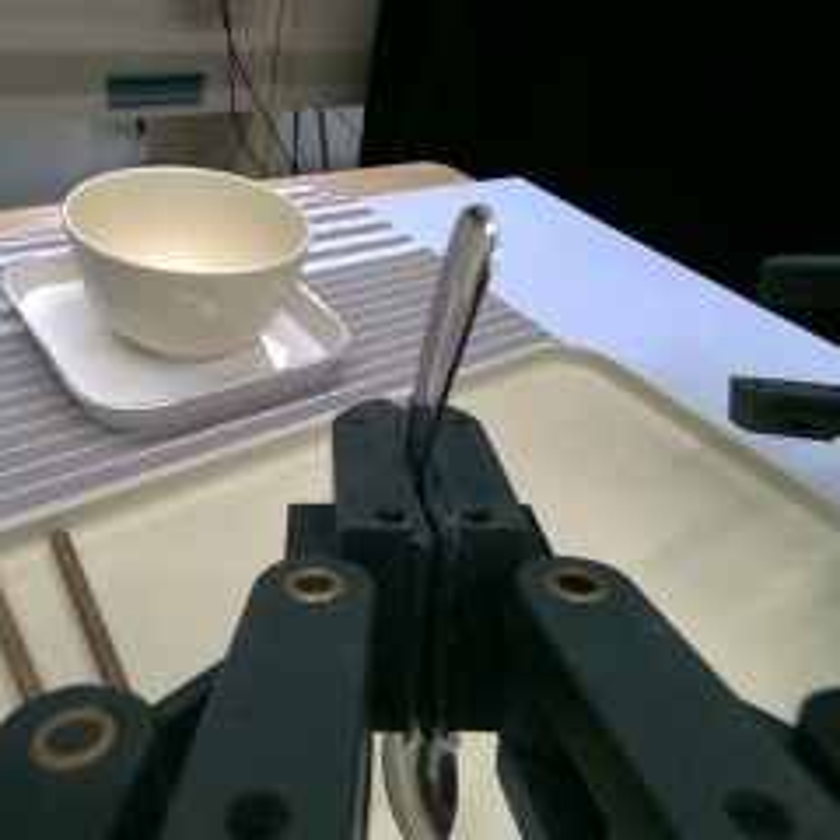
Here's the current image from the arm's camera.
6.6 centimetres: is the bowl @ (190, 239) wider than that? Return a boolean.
true
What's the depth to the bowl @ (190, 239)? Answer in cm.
around 42.6 centimetres
